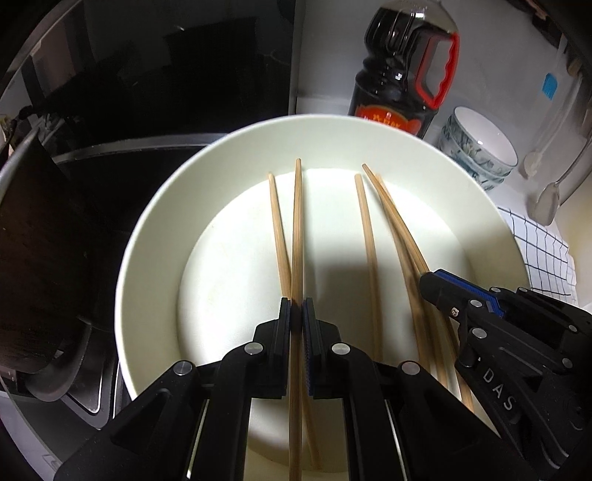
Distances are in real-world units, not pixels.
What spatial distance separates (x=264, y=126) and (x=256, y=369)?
0.162 meters

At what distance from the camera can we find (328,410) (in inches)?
4.64

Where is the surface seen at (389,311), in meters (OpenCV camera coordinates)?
(0.068, 0.047, 0.151)

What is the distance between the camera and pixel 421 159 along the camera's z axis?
0.178 meters

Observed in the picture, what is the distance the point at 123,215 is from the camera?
0.670 feet

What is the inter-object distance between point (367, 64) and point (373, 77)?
0.057 feet

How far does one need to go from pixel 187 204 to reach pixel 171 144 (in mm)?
194

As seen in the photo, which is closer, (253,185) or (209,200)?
(209,200)

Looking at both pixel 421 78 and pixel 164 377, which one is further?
pixel 421 78

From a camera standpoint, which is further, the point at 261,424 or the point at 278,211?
the point at 278,211

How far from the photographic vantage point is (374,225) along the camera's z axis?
186mm

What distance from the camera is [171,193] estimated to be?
0.126 metres

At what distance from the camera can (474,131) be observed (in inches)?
7.54

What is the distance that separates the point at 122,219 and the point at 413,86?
1.118ft

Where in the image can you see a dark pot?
(37,241)

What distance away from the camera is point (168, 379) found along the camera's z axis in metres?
0.057

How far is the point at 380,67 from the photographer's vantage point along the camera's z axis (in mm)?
156

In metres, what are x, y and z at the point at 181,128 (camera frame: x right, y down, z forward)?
(-0.157, -0.162, 0.252)

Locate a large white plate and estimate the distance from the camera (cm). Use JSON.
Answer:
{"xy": [147, 236], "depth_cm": 11.3}
